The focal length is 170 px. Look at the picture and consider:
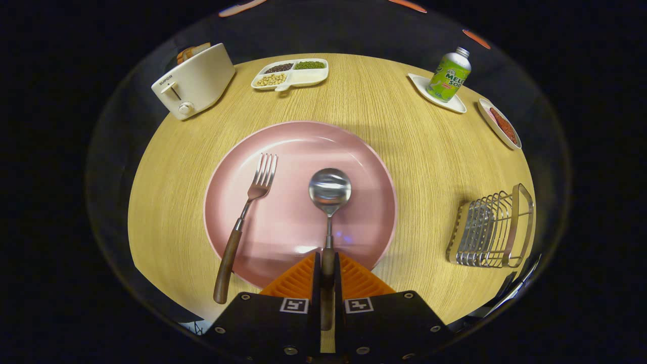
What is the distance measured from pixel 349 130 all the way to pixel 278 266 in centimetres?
21.8

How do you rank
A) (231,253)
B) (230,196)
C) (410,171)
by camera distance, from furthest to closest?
(410,171), (230,196), (231,253)

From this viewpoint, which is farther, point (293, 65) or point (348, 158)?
point (293, 65)

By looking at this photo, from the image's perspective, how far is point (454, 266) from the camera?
152 mm

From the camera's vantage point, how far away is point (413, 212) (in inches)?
7.12

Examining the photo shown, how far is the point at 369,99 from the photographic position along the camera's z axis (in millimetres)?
245

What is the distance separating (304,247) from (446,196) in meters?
0.198

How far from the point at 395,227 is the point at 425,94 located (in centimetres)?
32.1

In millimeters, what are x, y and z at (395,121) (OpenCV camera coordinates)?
(107, -123, 227)

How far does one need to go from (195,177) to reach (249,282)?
194 mm

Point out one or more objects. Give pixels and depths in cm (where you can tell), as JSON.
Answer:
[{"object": "bench", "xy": [419, 152], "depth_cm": 20.7}, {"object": "spoon", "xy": [329, 192], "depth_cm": 16.4}, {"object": "fork", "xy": [231, 253], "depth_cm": 13.1}, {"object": "pink plate", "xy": [363, 156], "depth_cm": 18.2}, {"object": "wire holder", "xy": [493, 228]}]

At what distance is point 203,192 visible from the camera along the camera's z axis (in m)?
0.189

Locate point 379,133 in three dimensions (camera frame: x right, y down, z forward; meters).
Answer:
(0.074, -0.092, 0.218)

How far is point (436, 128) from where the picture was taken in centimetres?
22.4

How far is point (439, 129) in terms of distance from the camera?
0.734 ft

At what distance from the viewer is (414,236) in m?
0.172

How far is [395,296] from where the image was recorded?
0.064 meters

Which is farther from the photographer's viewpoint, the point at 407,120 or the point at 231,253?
the point at 407,120
